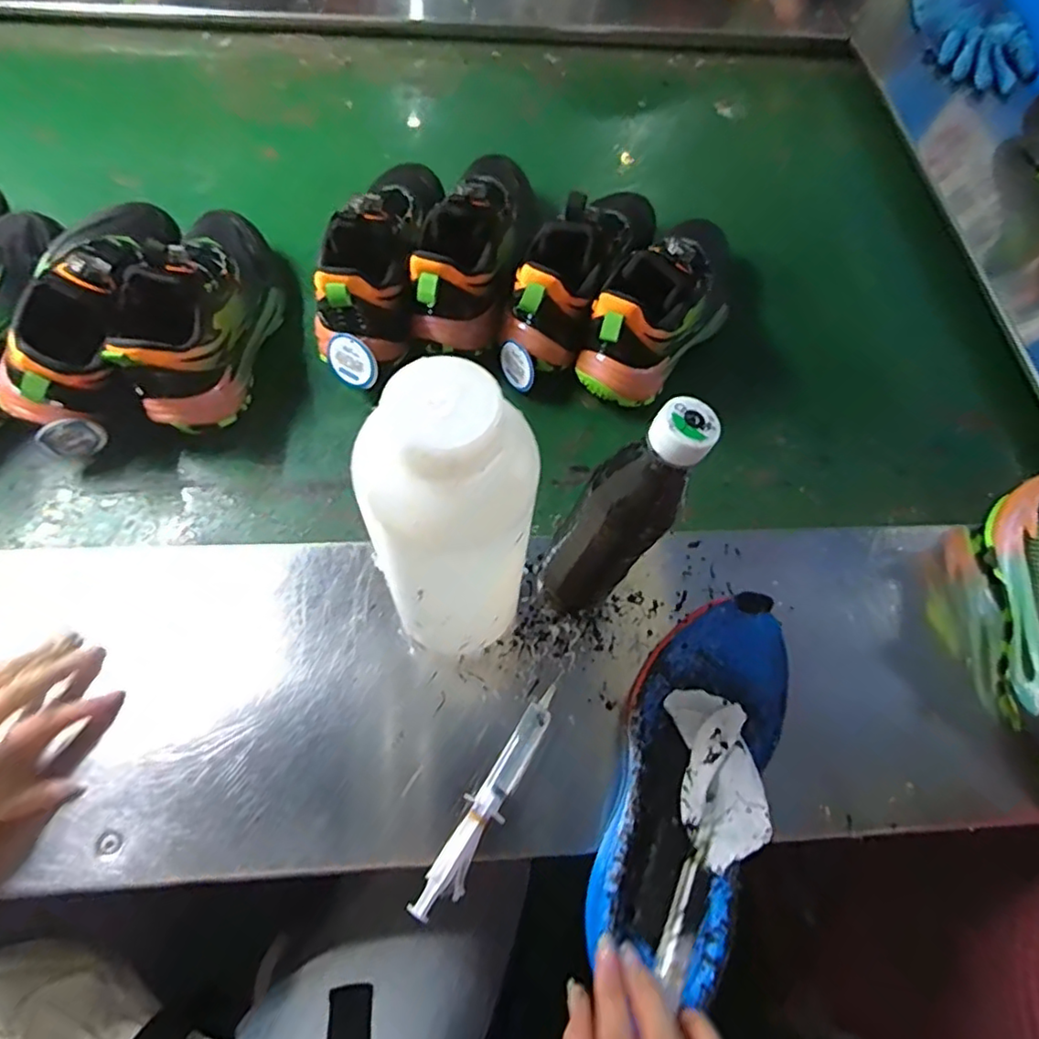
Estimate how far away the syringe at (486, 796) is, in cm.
42.6
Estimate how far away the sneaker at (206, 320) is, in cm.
57.7
